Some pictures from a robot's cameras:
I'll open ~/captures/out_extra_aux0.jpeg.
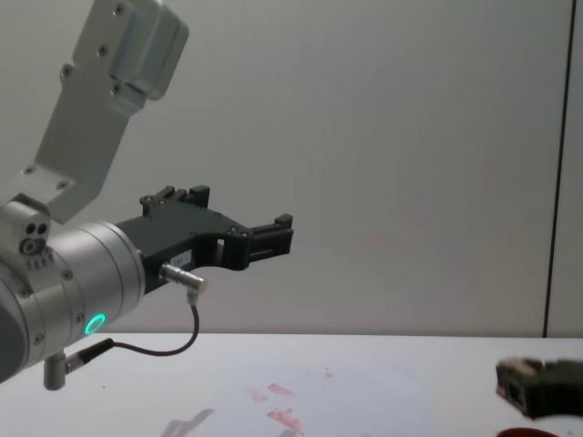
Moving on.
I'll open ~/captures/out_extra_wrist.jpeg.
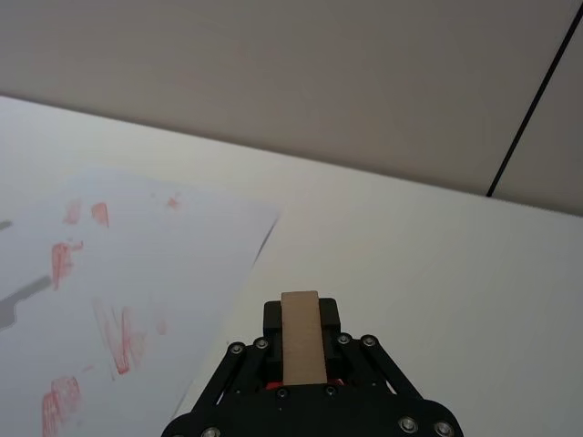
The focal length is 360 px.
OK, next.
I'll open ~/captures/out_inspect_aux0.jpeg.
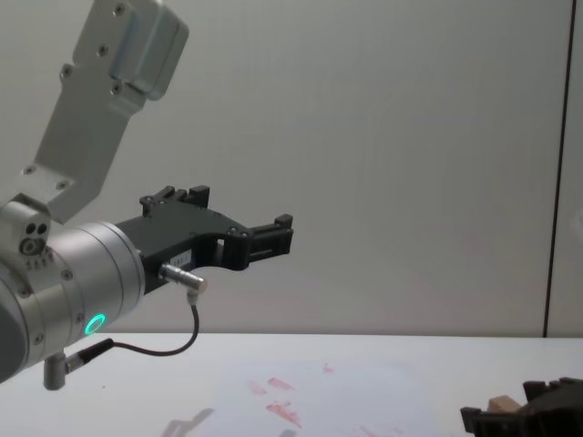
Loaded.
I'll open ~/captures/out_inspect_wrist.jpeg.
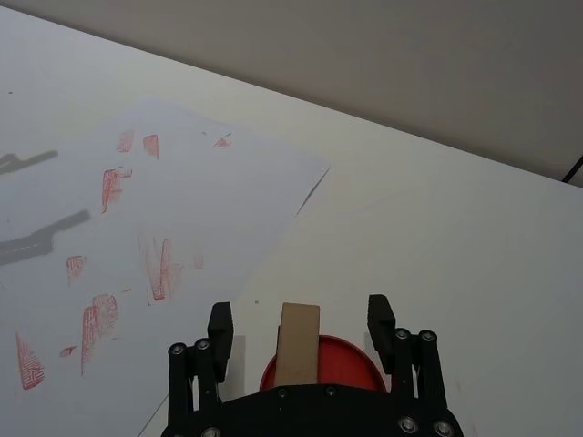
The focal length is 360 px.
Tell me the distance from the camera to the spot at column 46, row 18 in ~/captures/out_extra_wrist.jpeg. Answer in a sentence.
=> The distance from the camera to the spot at column 46, row 18 in ~/captures/out_extra_wrist.jpeg comes out to 39.6 cm.
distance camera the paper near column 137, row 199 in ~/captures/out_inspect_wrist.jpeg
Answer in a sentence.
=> The paper near column 137, row 199 in ~/captures/out_inspect_wrist.jpeg lies at roughly 27.1 cm from the camera.
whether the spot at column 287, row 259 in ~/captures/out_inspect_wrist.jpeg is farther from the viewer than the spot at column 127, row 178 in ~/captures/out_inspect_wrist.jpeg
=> Nope.
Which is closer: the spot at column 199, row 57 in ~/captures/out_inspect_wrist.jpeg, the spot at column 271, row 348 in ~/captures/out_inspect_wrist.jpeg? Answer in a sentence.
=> Of the two, the spot at column 199, row 57 in ~/captures/out_inspect_wrist.jpeg and the spot at column 271, row 348 in ~/captures/out_inspect_wrist.jpeg, the one nearest the camera is the spot at column 271, row 348 in ~/captures/out_inspect_wrist.jpeg.
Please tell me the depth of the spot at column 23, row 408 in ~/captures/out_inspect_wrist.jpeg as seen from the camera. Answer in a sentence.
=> The depth at the spot at column 23, row 408 in ~/captures/out_inspect_wrist.jpeg is 18.3 cm.
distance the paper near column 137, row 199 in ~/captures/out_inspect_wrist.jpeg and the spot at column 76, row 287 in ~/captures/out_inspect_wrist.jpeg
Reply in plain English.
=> Straight-line distance, the paper near column 137, row 199 in ~/captures/out_inspect_wrist.jpeg to the spot at column 76, row 287 in ~/captures/out_inspect_wrist.jpeg: 7.6 cm.
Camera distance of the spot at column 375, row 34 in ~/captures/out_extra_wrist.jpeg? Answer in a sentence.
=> The spot at column 375, row 34 in ~/captures/out_extra_wrist.jpeg appears at a camera distance of 29.1 cm.
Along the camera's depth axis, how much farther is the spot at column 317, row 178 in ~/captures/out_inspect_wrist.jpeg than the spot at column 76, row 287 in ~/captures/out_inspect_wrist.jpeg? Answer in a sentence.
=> The spot at column 317, row 178 in ~/captures/out_inspect_wrist.jpeg sits deeper in the scene than the spot at column 76, row 287 in ~/captures/out_inspect_wrist.jpeg, by 6.1 cm.
